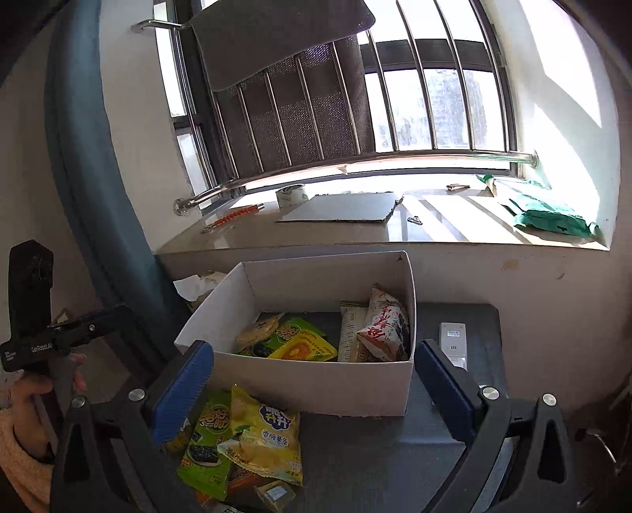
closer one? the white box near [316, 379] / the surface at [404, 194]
The white box near [316, 379]
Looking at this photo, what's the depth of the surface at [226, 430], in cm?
24.2cm
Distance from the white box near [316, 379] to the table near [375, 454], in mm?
123mm
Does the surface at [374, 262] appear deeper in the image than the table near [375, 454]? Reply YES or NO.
YES
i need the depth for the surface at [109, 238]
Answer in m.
0.483m
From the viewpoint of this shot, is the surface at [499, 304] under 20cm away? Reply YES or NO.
NO
